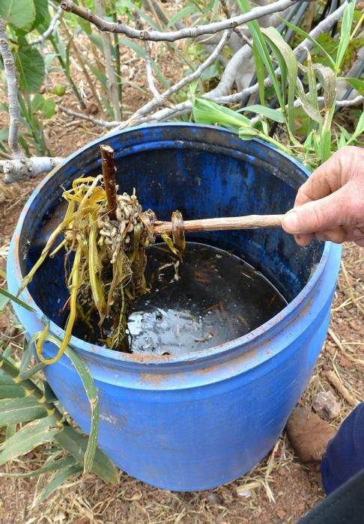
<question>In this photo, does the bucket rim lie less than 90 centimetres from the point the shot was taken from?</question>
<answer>Yes.</answer>
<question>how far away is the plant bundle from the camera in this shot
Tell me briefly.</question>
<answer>Somewhere near 87.2 centimetres.</answer>
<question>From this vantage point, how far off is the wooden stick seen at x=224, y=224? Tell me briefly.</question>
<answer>It's roughly 82.9 centimetres from the lens.</answer>
